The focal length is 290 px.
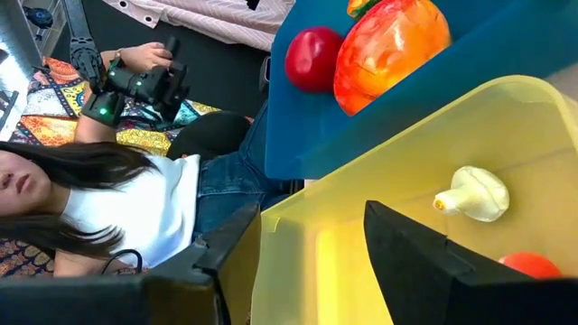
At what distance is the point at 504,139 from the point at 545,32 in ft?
0.154

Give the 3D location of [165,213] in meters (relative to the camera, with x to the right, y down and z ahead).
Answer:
(-0.241, 0.099, 0.570)

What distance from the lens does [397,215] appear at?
0.289 ft

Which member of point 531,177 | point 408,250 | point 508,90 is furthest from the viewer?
point 531,177

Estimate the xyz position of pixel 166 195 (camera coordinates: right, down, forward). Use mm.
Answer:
(-247, 66, 587)

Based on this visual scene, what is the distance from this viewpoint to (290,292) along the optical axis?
0.915 ft

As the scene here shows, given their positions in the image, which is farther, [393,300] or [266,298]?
[266,298]

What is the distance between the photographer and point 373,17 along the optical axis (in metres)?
0.173

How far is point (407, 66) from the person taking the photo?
0.163 m

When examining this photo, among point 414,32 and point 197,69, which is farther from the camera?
point 197,69

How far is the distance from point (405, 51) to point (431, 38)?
17mm

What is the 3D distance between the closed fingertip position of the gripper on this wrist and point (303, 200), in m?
0.147

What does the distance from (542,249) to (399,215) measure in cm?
10.2

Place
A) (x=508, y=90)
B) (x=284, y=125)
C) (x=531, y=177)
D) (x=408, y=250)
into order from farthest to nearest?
(x=284, y=125) > (x=531, y=177) > (x=508, y=90) > (x=408, y=250)

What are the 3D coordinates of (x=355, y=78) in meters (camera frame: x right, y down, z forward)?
(0.040, -0.051, 0.177)

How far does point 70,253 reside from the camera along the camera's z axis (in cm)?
49.9

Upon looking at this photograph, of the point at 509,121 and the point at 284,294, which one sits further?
the point at 284,294

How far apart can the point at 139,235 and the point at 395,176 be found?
1.661 feet

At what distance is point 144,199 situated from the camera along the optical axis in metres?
0.569

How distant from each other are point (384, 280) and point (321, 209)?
0.577 feet

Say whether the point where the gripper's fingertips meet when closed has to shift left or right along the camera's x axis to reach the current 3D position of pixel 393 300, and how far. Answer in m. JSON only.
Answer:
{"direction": "right", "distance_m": 0.019}

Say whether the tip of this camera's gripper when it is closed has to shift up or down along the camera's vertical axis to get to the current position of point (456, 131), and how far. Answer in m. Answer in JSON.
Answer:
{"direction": "up", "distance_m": 0.034}

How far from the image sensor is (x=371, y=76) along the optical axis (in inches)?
6.69

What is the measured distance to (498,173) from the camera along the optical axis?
161 mm

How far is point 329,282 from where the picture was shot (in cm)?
28.1

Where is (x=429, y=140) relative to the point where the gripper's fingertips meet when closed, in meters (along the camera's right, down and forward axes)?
(0.064, -0.030, 0.045)

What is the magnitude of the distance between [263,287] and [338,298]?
0.069 metres
